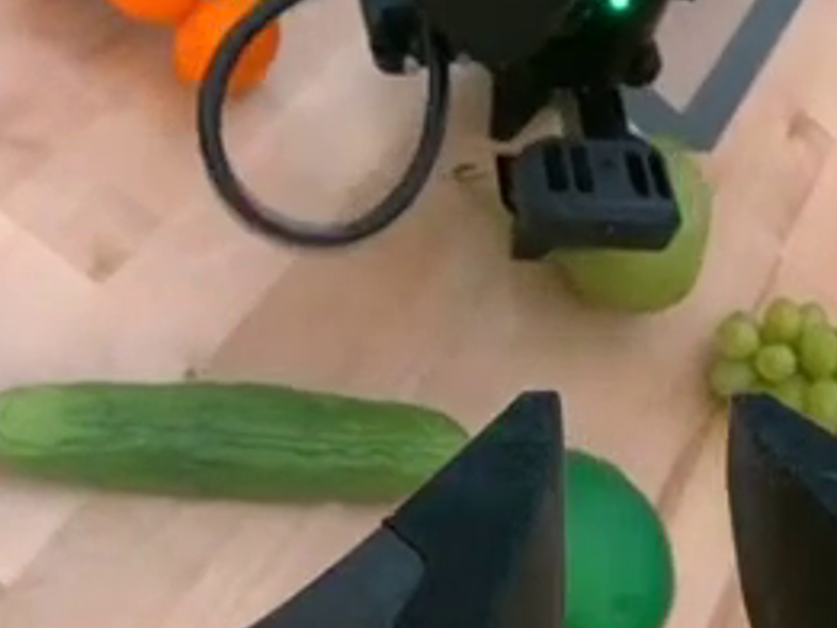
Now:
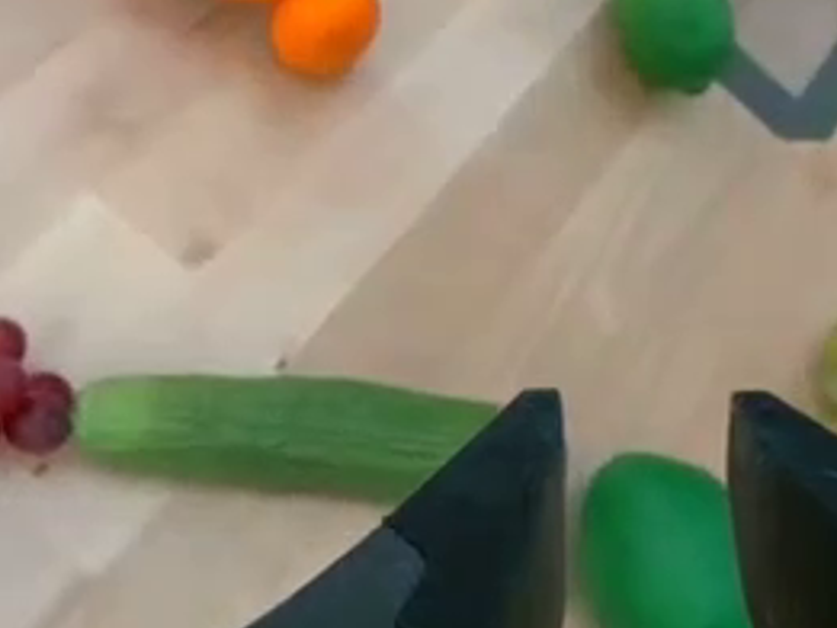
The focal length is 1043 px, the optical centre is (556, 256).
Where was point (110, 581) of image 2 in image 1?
[22, 589]
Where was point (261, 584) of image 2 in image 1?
[175, 587]
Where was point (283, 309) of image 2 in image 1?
[191, 319]
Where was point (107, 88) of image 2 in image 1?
[8, 106]
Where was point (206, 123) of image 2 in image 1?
[110, 140]
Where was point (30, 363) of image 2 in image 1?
out of view
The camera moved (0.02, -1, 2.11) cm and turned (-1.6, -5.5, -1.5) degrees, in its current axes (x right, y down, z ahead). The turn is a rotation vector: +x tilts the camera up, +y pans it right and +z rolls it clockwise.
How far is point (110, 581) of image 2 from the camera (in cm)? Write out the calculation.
Same point in image 1: (22, 589)
Lens distortion: small
Without the rotation = (22, 589) rotated by (1.6, 5.5, 1.5) degrees = (139, 532)
Shift in y = 532 - 581 = -49 px
Pixels from centre = 532 - 256 = 276 px
Depth = (focal length * move down - pixels from centre * move ahead) / shift = (1043 * (-1) - 276 * 2.11) / (-49) = (-1043 - 582.36) / (-49) = -1625.36 / (-49) = 33.2 cm
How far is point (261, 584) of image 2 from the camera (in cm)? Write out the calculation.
Same point in image 1: (175, 587)
Lens distortion: small
Without the rotation = (175, 587) rotated by (1.6, 5.5, 1.5) degrees = (280, 538)
Shift in y = 538 - 584 = -46 px
Pixels from centre = 538 - 256 = 282 px
Depth = (focal length * move down - pixels from centre * move ahead) / shift = (1043 * (-1) - 282 * 2.11) / (-46) = (-1043 - 595.02) / (-46) = -1638.02 / (-46) = 35.6 cm
